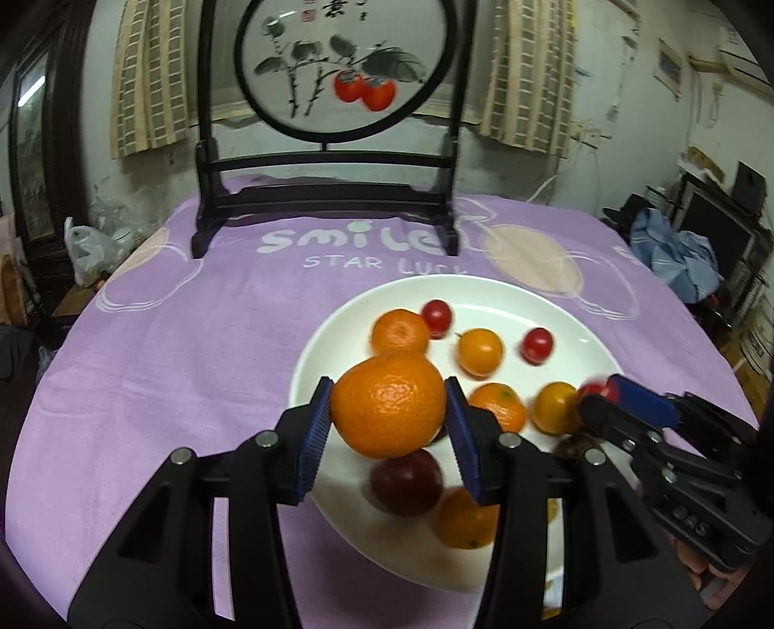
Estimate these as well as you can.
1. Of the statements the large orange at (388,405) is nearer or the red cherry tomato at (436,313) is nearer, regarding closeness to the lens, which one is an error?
the red cherry tomato is nearer
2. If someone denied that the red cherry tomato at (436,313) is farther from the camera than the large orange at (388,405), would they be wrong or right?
wrong
